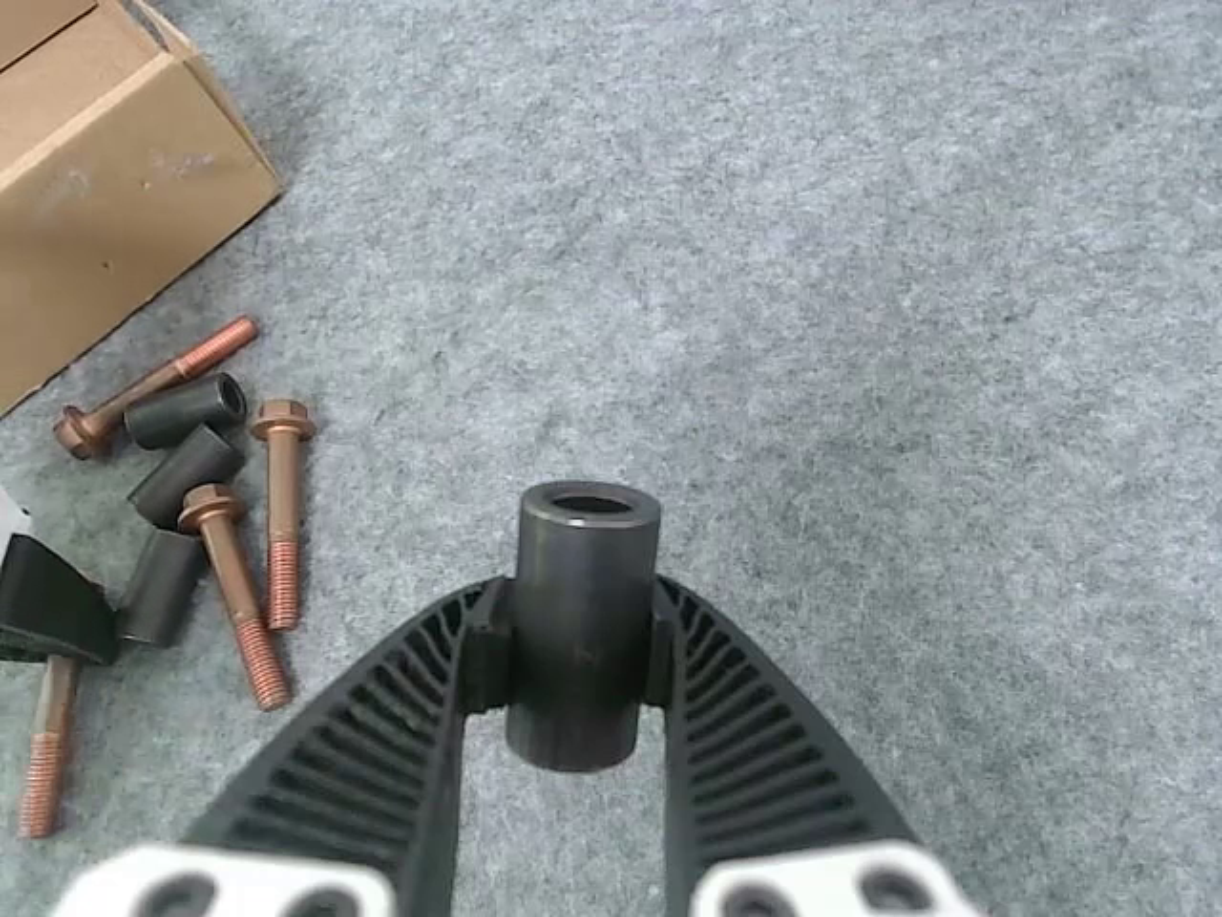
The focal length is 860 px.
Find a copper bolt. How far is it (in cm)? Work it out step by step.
Position in the image: (214, 507)
Endpoints: (204, 485), (260, 707)
Size in pixels = sqrt((260 - 204)^2 + (707 - 485)^2) = 229 px
Actual size: about 7.3 cm
Depth = focal length * actual size / size in pixels = 860 * 7.3 / 229 = 27.4 cm
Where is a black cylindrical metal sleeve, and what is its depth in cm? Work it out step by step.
Position in the image: (587, 535)
Endpoints: (512, 621), (647, 632)
Size in pixels = sqrt((647 - 512)^2 + (632 - 621)^2) = 135 px
Actual size: about 1.9 cm
Depth = focal length * actual size / size in pixels = 860 * 1.9 / 135 = 12.1 cm
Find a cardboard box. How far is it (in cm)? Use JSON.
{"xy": [134, 167], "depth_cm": 29.3}
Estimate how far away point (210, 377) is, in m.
0.293
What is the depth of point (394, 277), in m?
0.316
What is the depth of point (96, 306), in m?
0.316
